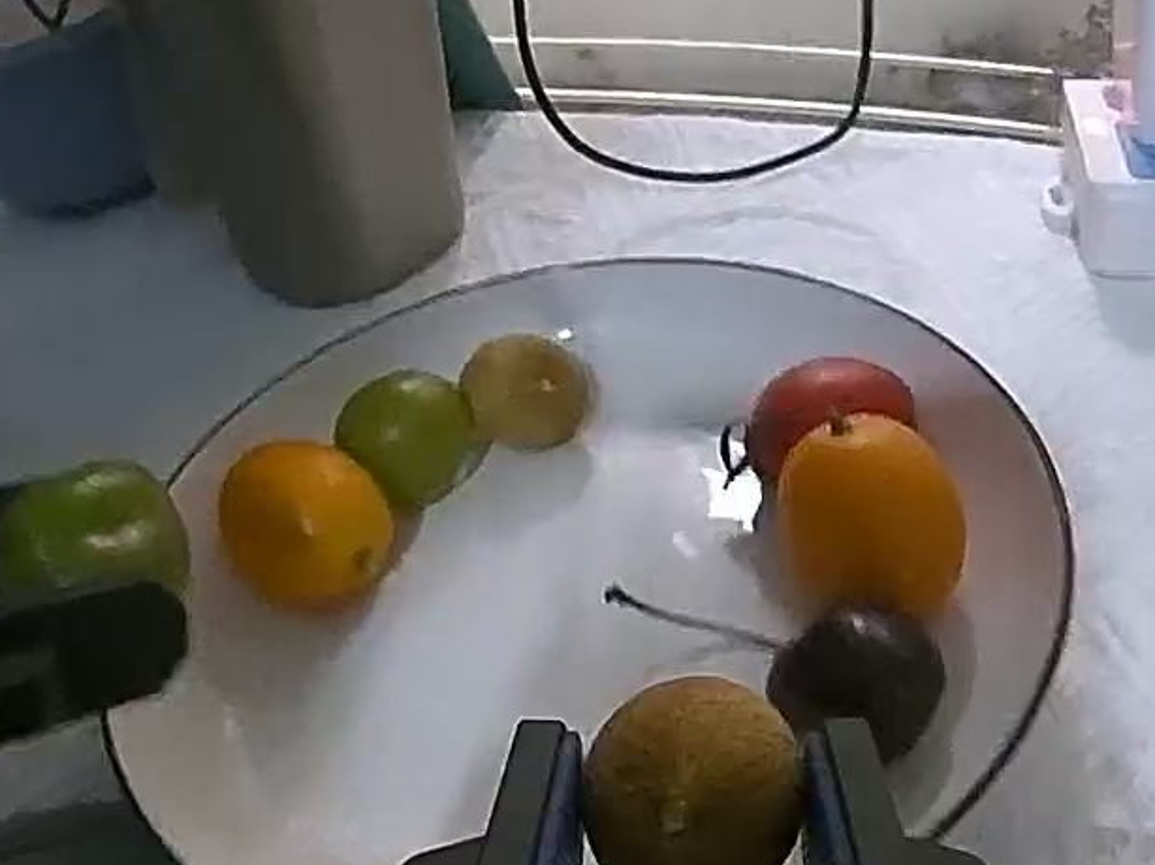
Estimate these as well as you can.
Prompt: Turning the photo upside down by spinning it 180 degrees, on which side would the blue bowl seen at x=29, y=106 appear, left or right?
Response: right

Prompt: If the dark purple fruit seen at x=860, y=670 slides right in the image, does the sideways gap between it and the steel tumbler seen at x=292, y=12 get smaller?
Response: no

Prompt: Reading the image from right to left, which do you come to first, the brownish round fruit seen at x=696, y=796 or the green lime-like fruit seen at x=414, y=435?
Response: the brownish round fruit

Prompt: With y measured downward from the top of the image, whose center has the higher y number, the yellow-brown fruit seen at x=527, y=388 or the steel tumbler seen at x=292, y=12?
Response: the yellow-brown fruit

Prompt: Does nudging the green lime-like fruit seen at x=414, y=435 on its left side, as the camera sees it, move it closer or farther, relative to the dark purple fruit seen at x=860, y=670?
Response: closer

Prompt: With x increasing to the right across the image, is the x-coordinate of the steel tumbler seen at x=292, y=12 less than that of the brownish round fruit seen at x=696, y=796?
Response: yes

